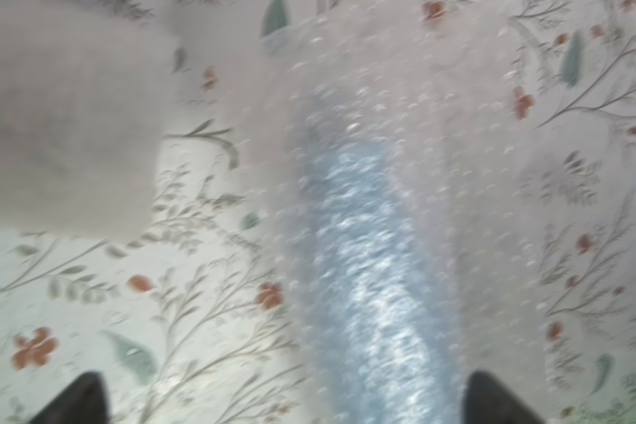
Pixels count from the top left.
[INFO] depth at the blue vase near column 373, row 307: 7.0 inches
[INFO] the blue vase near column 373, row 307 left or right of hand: right
